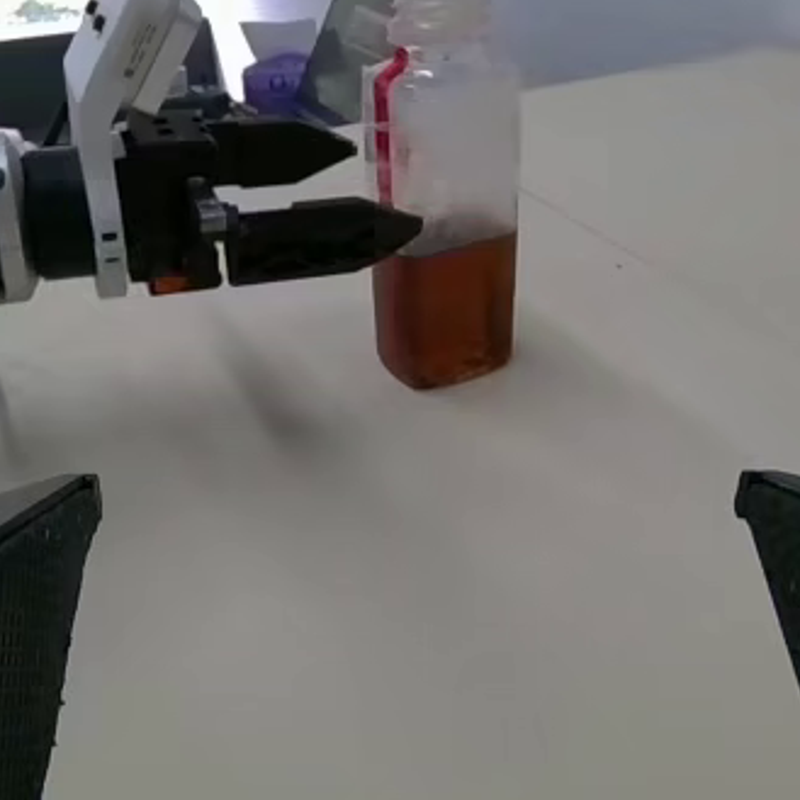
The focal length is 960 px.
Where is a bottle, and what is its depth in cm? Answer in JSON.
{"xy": [441, 103], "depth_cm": 35.1}
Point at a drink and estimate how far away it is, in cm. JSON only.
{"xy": [441, 305], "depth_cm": 39.7}
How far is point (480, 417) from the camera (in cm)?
39.0
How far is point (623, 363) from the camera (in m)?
0.42
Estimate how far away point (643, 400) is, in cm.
39.0
